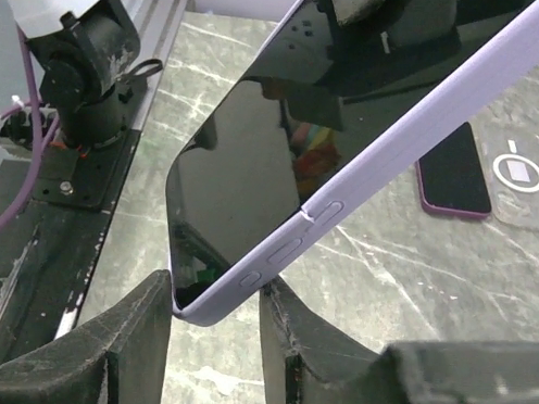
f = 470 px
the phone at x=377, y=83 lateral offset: 0.040 metres right
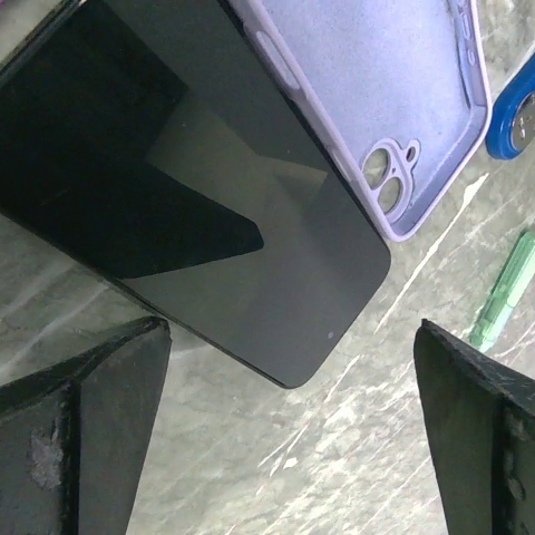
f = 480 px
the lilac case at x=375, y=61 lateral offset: 0.027 metres right
